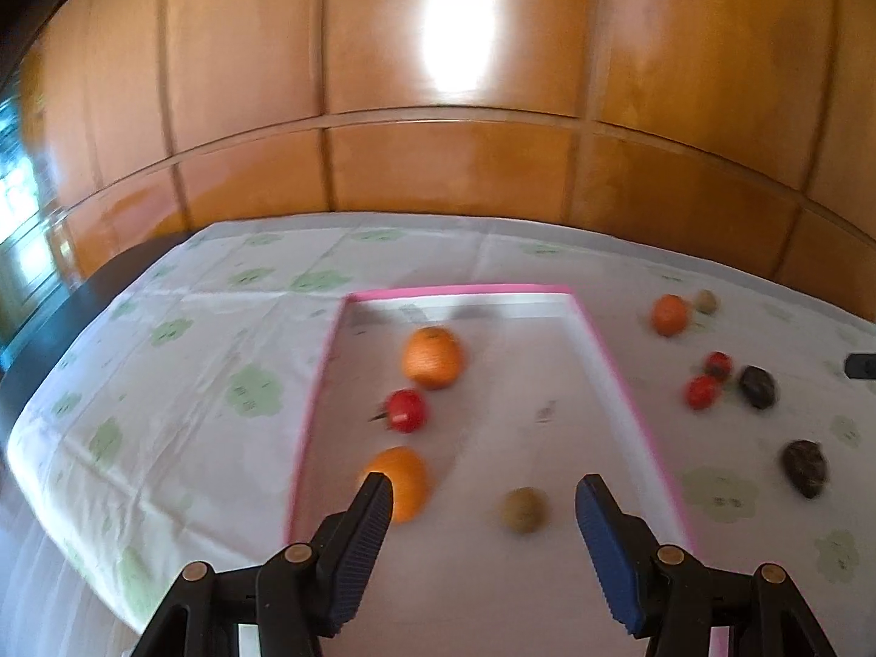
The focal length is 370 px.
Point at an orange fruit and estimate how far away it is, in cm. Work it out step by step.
Location: (433, 361)
Opposite edges: (408, 341), (459, 374)
Apparent span = √((459 − 408)² + (374 − 341)²) = 61 px
True span ≈ 3.9 cm
Depth = focal length × true span / apparent span = 370 × 3.9 / 61 = 23.7 cm
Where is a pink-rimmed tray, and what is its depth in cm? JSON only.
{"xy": [484, 636], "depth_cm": 13.9}
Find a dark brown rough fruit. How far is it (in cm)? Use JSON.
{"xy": [797, 466], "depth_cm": 19.6}
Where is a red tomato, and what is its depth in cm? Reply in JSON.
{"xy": [703, 388], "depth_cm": 24.4}
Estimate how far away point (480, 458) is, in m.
0.210
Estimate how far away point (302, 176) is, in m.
0.483
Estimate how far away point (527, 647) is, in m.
0.135
